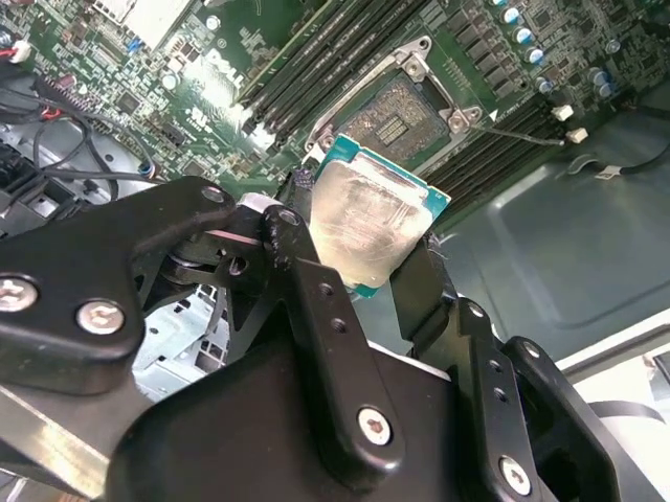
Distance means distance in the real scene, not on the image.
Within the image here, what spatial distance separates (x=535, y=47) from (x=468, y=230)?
124 mm

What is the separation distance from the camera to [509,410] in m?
0.082

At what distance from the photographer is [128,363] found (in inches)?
2.39

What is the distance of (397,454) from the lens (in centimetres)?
6.0

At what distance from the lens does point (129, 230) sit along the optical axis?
0.079m

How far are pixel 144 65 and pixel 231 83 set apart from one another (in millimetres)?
54

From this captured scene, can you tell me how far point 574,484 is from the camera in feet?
0.287

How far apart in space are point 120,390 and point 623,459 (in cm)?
9.9

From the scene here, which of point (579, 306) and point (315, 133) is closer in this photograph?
point (579, 306)

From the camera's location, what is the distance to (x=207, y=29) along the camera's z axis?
0.243 metres

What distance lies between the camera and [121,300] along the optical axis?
0.065 m

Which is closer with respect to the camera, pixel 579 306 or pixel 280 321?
pixel 280 321

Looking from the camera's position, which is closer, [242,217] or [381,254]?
[242,217]

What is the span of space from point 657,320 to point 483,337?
11.4 cm

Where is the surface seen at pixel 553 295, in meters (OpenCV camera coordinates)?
(0.118, 0.025, 0.222)

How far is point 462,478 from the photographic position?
6.9 cm

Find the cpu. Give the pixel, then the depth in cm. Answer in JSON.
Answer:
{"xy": [372, 224], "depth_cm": 14.3}

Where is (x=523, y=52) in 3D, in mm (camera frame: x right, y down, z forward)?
(114, -118, 246)
